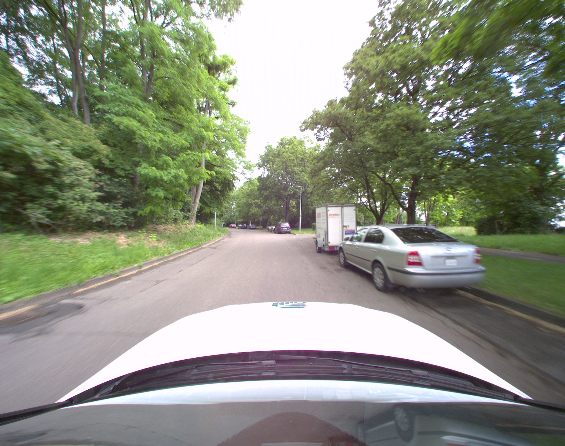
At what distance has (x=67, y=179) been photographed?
20.8 feet

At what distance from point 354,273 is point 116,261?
286 inches

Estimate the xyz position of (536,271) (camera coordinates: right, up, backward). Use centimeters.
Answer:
(620, -120, -524)

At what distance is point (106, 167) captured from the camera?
28.6 feet

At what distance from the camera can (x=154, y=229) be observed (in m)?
12.1

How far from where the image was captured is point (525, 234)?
48.1 ft

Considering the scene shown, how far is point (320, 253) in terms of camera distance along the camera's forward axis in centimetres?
1019

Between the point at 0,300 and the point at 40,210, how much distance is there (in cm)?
511

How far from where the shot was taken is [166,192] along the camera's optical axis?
9814mm

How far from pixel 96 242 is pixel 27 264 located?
8.78 ft

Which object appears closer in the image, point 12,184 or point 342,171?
point 12,184

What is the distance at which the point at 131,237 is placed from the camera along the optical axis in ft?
31.0

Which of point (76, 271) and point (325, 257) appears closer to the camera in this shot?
point (76, 271)

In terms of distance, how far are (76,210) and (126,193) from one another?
260 centimetres

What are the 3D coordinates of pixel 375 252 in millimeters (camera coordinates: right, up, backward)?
(2050, -698, -4842)

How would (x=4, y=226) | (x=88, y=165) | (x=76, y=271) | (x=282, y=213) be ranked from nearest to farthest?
1. (x=76, y=271)
2. (x=4, y=226)
3. (x=88, y=165)
4. (x=282, y=213)

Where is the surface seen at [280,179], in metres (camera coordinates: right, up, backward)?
(-0.87, 6.35, -31.90)

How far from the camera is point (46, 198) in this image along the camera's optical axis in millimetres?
7675

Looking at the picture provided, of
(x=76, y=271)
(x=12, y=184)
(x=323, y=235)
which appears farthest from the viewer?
(x=323, y=235)

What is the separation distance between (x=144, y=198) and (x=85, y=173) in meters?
4.35

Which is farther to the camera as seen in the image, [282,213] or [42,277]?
[282,213]

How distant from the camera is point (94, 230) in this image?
27.7 feet

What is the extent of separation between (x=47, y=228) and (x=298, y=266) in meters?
8.36
